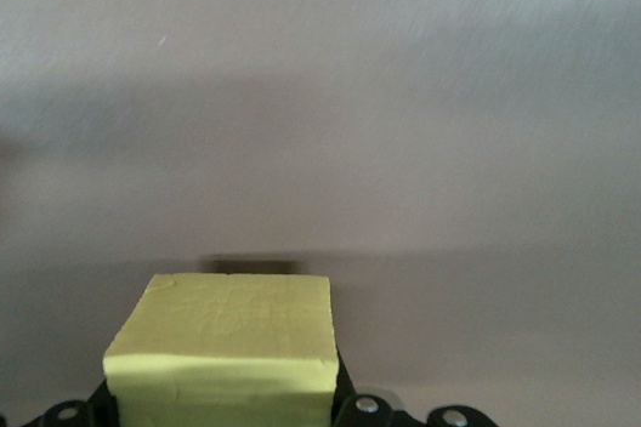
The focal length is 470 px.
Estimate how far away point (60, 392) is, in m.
0.22
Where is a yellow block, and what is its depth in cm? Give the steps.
Position in the image: (220, 366)
Opposite edges: (106, 375), (335, 375)
Span in the image = 335 − 106 = 229 px
Actual span ≈ 5.7 cm
Depth = focal length × actual span ÷ span in the image = 470 × 5.7 ÷ 229 = 11.7 cm
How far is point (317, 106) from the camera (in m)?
0.17
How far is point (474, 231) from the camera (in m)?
0.18
